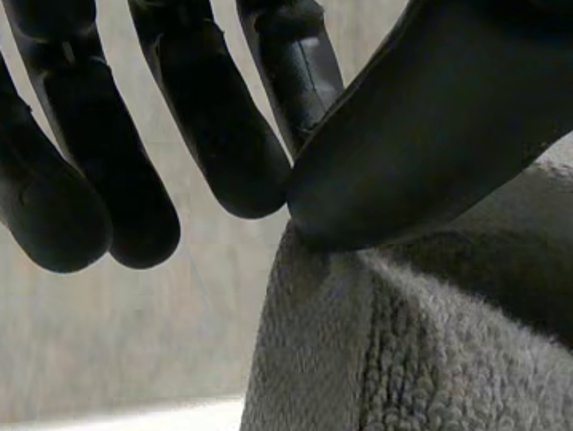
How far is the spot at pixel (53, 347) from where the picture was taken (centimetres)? Approximately 57.8 centimetres.
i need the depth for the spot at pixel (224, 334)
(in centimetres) The camera is 63.3 centimetres from the spot at pixel (224, 334).
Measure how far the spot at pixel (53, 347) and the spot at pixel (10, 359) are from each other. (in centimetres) roughly 4.1 centimetres
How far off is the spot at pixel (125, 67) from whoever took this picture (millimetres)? I'd say 579 millimetres.
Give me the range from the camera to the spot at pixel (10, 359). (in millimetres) Approximately 566 millimetres.
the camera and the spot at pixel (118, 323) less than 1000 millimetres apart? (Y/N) Y
